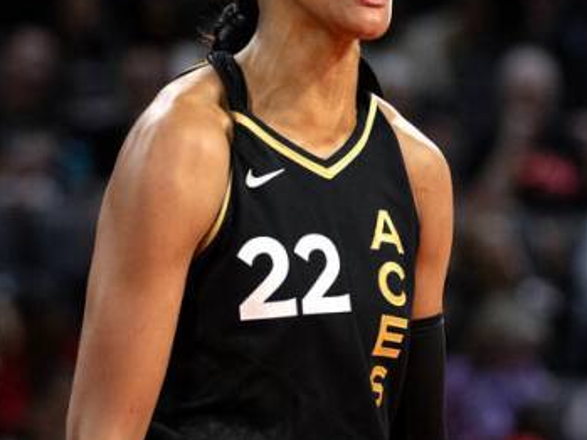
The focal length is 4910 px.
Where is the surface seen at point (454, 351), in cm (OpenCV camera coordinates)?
(71, 58, 2159)

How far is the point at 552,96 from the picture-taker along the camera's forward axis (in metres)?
24.4

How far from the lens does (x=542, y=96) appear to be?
23996 millimetres

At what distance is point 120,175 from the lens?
7186 mm

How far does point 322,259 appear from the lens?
738 centimetres

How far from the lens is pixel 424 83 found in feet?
81.7

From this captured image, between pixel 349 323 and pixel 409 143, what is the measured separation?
58 cm

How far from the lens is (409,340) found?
7900 millimetres

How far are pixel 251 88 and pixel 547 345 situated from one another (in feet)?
49.0

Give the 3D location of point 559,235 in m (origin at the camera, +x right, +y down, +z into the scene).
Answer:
(1.25, 0.07, 23.11)

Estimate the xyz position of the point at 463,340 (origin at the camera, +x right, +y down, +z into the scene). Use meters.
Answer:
(0.75, 0.53, 21.56)

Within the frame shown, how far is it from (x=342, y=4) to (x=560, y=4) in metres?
19.4

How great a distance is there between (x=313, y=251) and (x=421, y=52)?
17.9m

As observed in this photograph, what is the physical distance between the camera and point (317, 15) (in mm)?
7602

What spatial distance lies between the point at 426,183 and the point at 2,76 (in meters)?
15.4

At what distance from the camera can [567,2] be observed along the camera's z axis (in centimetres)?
2673

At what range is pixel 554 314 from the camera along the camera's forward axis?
22685 mm
